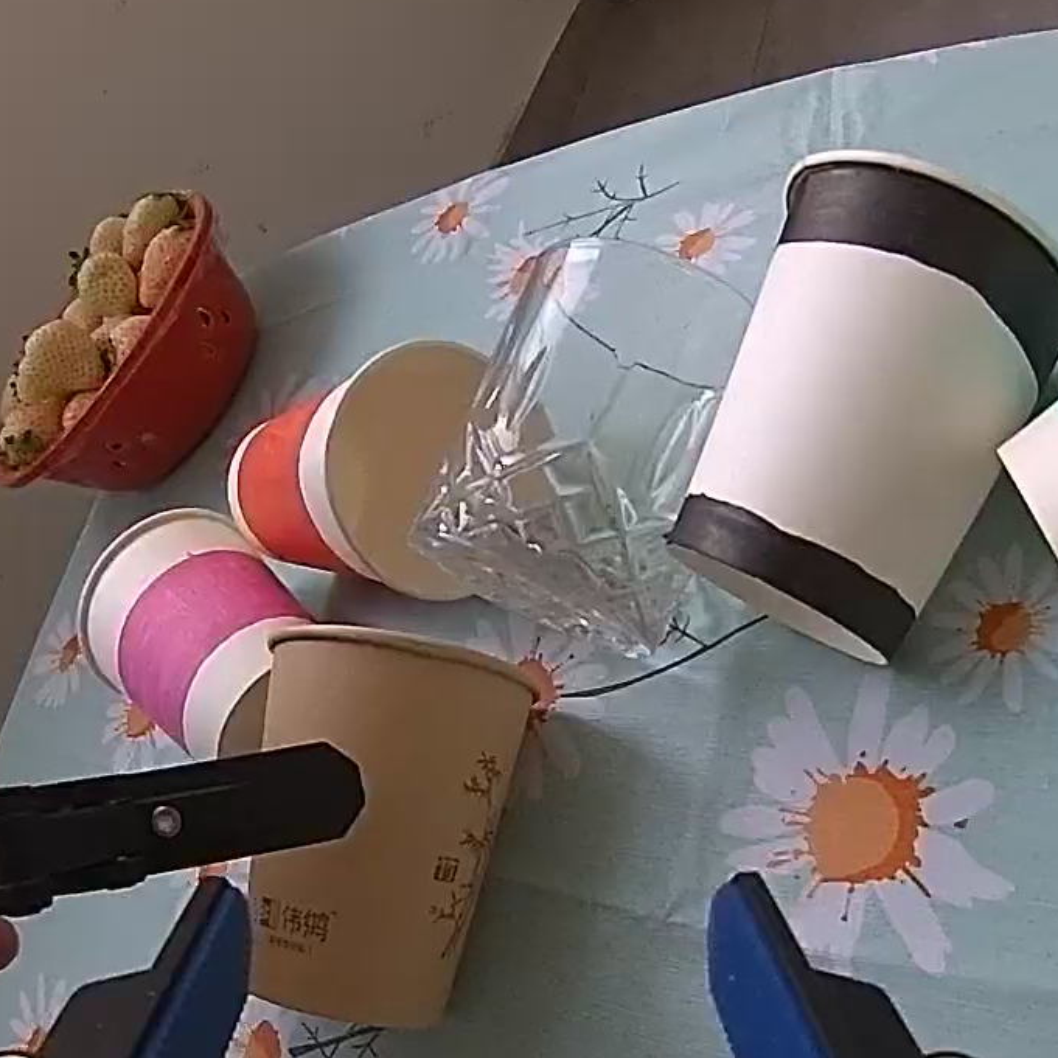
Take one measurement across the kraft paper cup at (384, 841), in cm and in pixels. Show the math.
True size ≈ 8.9 cm
Edges: (367, 1023), (405, 635)
Apparent size = √((405 - 367)² + (1023 - 635)²) = 390 px
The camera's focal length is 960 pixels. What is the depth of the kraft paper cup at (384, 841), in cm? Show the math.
Depth = focal length × true size / apparent size = 960 × 8.9 / 390 = 21.9 cm
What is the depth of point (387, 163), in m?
1.028
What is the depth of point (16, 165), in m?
0.709
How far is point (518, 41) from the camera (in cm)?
116.6
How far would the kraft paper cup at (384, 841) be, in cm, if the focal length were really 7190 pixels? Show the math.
Depth = focal length × true size / apparent size = 7190 × 8.9 / 390 = 164.1 cm
